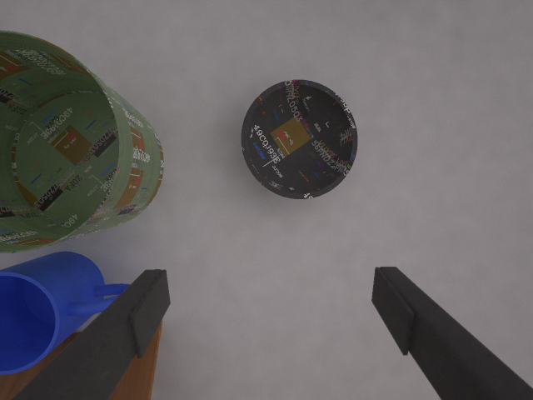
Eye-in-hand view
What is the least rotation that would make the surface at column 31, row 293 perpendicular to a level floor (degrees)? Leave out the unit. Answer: 90
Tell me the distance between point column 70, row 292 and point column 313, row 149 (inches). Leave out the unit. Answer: 10
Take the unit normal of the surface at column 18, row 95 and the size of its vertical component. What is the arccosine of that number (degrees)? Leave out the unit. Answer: 90
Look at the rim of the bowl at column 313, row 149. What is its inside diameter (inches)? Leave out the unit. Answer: 4
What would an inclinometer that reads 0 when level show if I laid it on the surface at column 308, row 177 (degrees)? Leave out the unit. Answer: 36
